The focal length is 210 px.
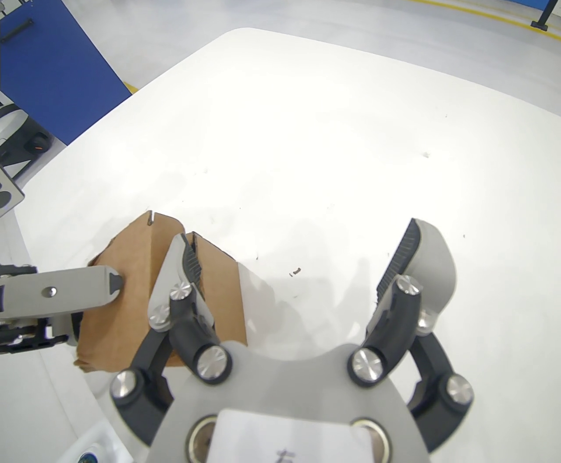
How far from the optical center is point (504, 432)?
135mm

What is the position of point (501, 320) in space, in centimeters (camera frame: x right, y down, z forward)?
(17.8, 8.4, 17.1)

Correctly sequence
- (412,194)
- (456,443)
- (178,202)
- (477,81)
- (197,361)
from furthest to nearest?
(477,81)
(178,202)
(412,194)
(456,443)
(197,361)

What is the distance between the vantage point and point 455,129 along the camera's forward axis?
0.27 m

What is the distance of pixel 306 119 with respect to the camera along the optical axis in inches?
12.17

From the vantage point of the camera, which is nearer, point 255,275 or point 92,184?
point 255,275

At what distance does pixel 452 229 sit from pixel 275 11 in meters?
3.17

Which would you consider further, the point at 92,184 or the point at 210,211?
the point at 92,184

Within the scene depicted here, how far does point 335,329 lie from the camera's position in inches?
7.16

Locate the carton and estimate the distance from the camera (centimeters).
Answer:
(126, 303), 12.1 centimeters

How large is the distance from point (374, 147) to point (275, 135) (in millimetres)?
134

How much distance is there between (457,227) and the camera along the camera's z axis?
212mm

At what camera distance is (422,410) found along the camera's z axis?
61 millimetres

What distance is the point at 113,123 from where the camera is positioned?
0.37m

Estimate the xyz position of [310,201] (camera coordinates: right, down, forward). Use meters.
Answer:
(0.025, -0.023, 0.244)

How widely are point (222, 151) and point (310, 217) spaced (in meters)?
0.17

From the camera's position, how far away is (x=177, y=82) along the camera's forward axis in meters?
0.40

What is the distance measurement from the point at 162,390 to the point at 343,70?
0.45m
